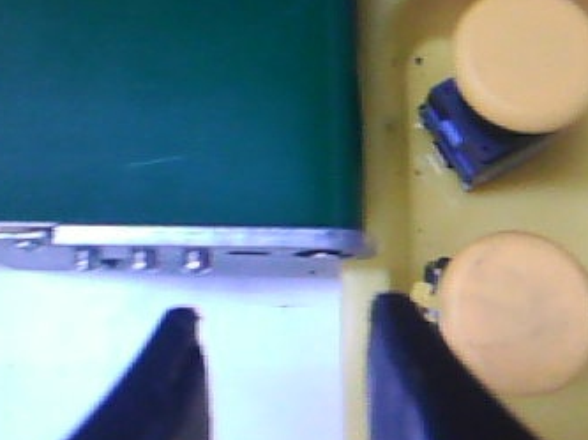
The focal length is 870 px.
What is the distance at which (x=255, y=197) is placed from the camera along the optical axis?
0.22m

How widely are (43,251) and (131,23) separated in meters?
0.07

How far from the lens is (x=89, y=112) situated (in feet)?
0.74

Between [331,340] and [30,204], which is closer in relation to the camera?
[30,204]

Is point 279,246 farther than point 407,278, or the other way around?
point 407,278

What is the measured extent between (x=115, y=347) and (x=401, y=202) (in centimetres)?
10.3

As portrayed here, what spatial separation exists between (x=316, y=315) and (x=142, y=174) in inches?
3.51

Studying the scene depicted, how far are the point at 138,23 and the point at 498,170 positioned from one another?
0.398 ft

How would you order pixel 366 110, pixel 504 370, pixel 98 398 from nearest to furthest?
pixel 504 370
pixel 366 110
pixel 98 398

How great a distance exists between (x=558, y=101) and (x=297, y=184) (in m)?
0.07

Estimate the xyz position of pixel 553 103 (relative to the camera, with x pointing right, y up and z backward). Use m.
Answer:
(0.064, 0.029, -0.216)

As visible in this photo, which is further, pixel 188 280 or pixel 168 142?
pixel 188 280

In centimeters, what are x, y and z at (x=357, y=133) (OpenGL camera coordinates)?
(1.7, 2.3, -22.8)

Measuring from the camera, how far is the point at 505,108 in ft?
0.71

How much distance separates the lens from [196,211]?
0.724 feet

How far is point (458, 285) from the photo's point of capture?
214 mm

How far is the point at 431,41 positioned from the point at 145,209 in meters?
0.13

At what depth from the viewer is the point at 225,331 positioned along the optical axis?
286 millimetres

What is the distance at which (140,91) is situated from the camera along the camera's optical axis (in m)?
0.23

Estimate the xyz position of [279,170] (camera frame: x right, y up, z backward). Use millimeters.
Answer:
(-4, 13, -222)

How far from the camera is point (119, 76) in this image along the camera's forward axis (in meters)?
0.23

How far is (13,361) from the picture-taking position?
0.28 meters

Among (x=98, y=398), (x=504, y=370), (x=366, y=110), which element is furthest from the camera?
(x=98, y=398)
